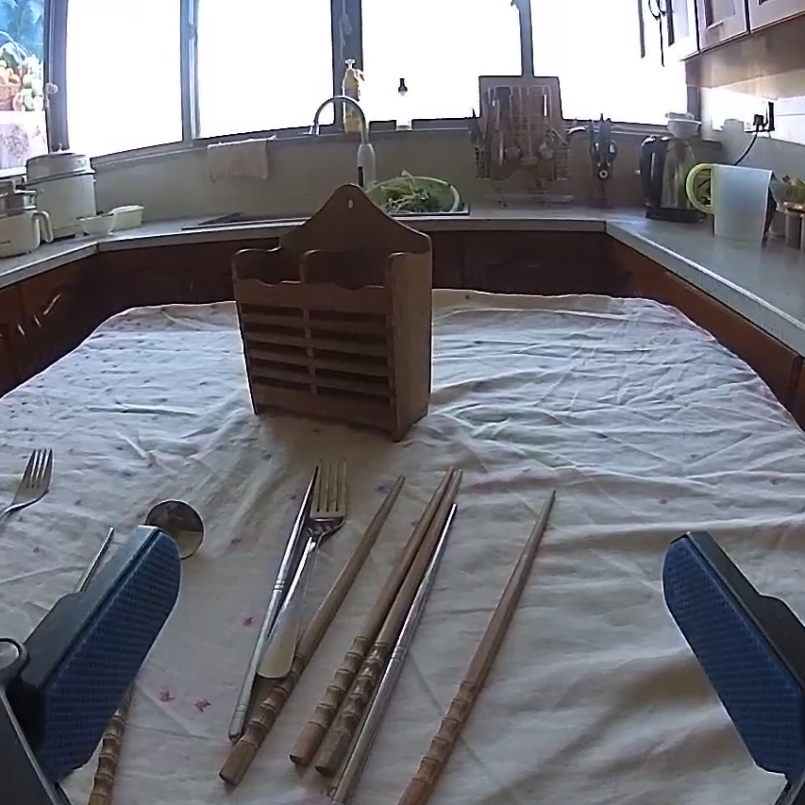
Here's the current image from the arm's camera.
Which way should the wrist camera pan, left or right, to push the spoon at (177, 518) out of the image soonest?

right

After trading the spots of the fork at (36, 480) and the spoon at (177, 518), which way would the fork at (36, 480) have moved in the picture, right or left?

right

